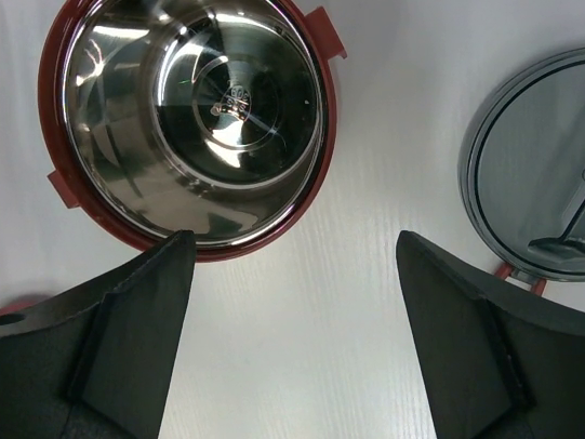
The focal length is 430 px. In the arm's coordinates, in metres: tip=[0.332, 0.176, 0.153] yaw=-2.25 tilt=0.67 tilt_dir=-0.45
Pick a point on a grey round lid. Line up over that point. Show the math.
Grey round lid: at (550, 173)
Spot straight below the gripper: (317, 199)
Error right in the picture ≈ 0.134 m
Error up in the picture ≈ 0.001 m
Picture right, in the arm's axes = (cos(yaw), sin(yaw)) = (cos(-2.25), sin(-2.25)) = (-0.628, -0.778)
Picture up, in the arm's axes = (-sin(yaw), cos(yaw)) = (0.778, -0.628)
Move = error right · picture right + error up · picture up = 0.134 · (-0.628, -0.778) + 0.001 · (0.778, -0.628) = (-0.083, -0.105) m
New position = tip + move = (0.332, 0.176) + (-0.083, -0.105) = (0.249, 0.071) m
Length of the move = √((-0.083)² + (-0.105)²) = 0.134 m
Lined up to begin with (within 0.02 m)? 0.134 ≥ 0.02, so no
